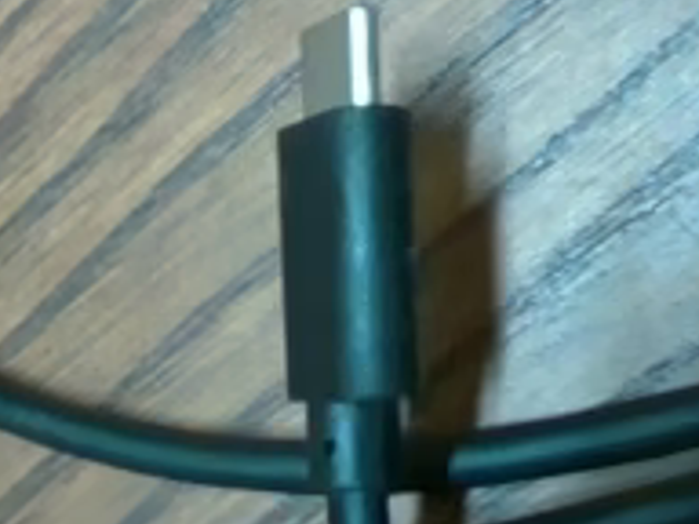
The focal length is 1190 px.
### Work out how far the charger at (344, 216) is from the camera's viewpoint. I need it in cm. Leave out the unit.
8.7

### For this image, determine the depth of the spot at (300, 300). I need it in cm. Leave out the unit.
9.0

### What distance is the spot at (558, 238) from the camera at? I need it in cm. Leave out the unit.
9.7

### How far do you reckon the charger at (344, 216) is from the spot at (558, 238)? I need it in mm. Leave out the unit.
20

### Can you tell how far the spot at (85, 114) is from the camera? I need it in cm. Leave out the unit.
11.5

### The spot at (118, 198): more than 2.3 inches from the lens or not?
yep

